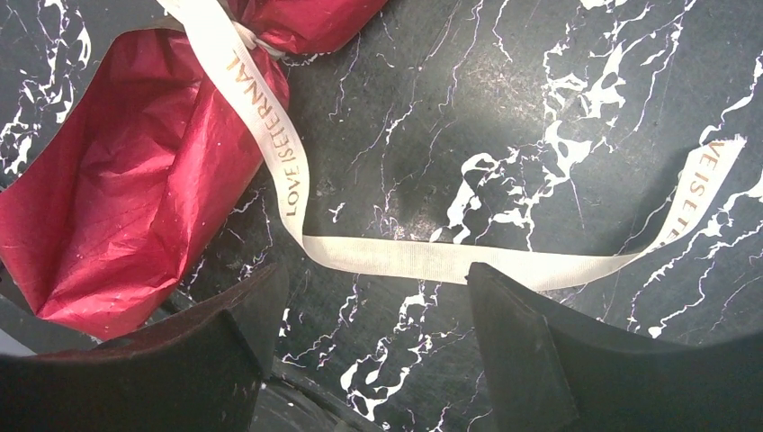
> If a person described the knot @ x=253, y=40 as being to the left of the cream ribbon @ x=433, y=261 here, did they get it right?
yes
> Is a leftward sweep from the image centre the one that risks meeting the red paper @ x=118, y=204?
yes
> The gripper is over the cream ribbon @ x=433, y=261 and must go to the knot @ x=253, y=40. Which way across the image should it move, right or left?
left
